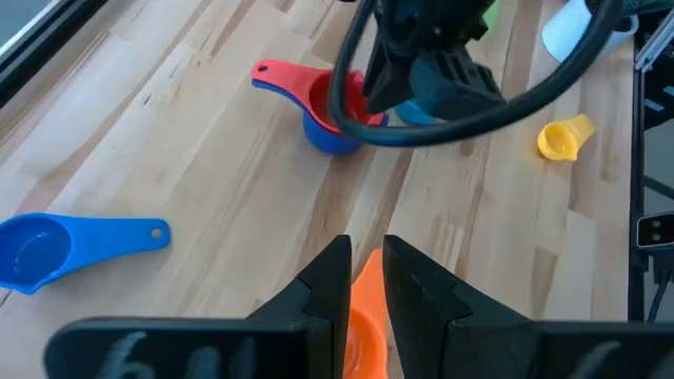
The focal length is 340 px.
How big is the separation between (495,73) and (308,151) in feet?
1.033

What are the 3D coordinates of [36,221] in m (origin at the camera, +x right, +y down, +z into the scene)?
(-0.256, 0.025, 0.286)

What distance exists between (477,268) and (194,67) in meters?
0.401

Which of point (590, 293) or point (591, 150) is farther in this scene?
point (591, 150)

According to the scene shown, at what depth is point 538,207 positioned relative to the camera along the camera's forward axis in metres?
0.436

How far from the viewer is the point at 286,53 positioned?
430mm

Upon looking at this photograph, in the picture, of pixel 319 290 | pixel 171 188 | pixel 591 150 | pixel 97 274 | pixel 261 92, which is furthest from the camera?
pixel 591 150

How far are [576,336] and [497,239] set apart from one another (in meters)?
0.409

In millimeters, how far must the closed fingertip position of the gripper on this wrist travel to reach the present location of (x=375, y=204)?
279

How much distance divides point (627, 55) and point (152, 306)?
31.51 inches

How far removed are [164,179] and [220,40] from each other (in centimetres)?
18.9

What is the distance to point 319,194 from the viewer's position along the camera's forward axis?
0.377m

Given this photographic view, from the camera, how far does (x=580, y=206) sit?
17.81 inches

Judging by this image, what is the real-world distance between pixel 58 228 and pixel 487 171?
1.512ft

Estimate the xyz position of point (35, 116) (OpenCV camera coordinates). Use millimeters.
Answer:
(-304, -76, 338)

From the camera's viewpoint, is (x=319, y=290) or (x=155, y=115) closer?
(x=319, y=290)

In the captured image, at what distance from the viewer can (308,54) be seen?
437mm

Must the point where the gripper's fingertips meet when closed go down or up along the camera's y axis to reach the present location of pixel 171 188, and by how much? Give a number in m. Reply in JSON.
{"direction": "up", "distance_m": 0.023}

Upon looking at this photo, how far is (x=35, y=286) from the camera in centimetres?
26.7

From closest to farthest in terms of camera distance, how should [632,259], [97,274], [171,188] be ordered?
[97,274], [171,188], [632,259]

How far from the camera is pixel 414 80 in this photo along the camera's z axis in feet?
0.620

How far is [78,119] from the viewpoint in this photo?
1.136ft

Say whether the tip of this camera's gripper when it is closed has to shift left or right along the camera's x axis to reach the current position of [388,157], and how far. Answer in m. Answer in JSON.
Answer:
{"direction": "right", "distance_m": 0.049}

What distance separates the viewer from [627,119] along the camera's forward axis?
530mm

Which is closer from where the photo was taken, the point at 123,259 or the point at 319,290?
the point at 319,290

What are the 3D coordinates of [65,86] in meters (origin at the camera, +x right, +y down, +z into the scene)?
(-0.287, -0.111, 0.354)

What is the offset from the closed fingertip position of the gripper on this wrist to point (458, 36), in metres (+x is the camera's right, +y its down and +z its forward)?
(0.064, -0.117, 0.102)
